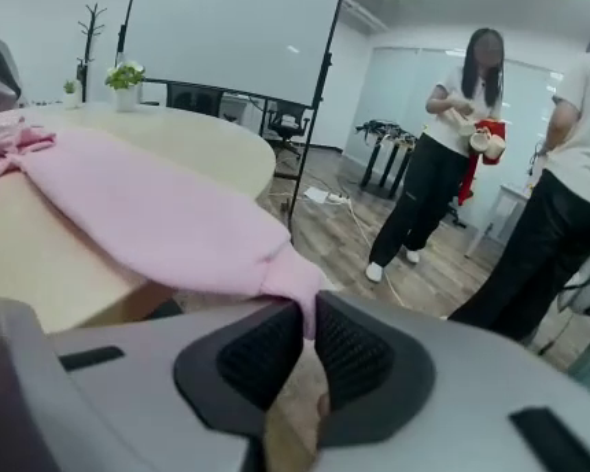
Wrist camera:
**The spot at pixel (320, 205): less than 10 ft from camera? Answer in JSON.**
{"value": true}

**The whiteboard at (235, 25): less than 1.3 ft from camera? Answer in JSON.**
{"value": false}

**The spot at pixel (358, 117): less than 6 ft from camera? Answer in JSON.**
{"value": false}

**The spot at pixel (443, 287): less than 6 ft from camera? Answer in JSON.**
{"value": true}

